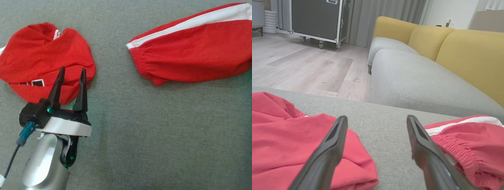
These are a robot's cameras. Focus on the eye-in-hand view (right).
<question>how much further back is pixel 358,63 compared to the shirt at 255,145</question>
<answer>~1.97 m</answer>
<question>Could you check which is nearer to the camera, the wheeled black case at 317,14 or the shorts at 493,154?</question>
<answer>the shorts</answer>
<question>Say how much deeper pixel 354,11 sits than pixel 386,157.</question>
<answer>~2.96 m</answer>
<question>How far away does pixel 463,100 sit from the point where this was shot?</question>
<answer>~0.60 m</answer>
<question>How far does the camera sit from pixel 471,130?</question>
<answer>~0.26 m</answer>
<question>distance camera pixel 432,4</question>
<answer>~2.79 m</answer>
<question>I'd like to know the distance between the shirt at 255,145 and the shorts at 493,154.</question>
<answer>~0.28 m</answer>
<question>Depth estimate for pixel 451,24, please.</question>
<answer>~2.01 m</answer>
